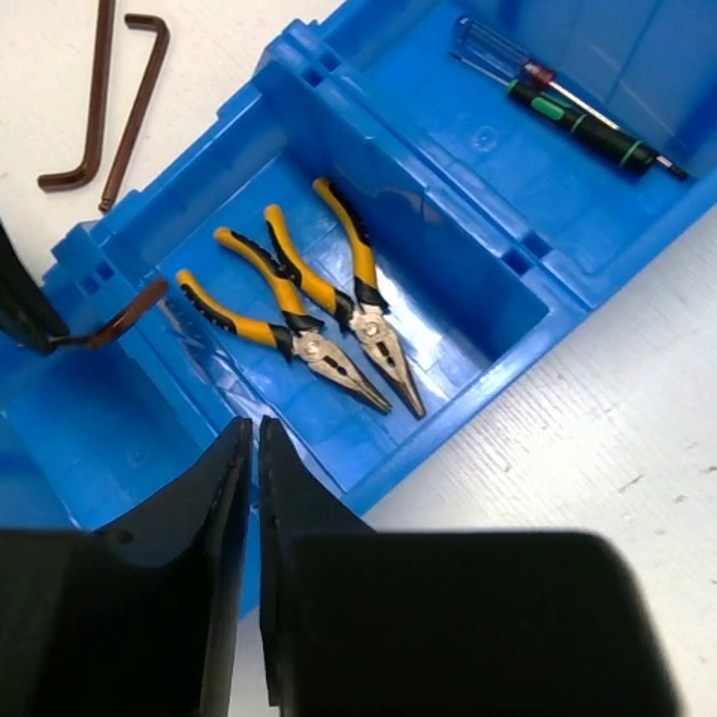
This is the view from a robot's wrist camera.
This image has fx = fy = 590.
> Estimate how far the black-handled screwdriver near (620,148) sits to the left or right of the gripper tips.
right by 7.9 inches
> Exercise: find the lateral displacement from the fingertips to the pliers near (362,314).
right by 2.1 inches
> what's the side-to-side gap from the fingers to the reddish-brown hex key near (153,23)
left by 3.7 inches
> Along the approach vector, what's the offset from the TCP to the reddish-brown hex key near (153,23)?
around 15.8 inches
